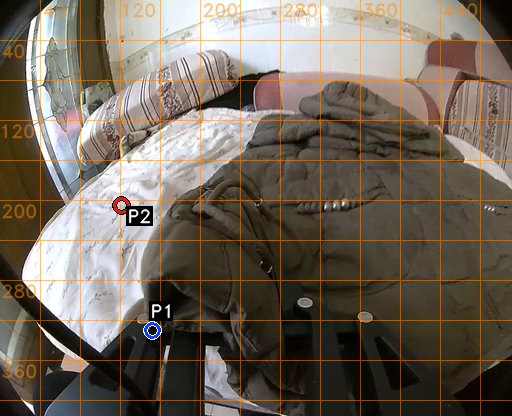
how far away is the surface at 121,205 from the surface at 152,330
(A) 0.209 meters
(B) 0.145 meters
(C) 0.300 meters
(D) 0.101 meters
C
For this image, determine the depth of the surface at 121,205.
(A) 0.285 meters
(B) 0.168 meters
A
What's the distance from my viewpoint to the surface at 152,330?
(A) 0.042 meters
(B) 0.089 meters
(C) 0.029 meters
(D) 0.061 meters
D
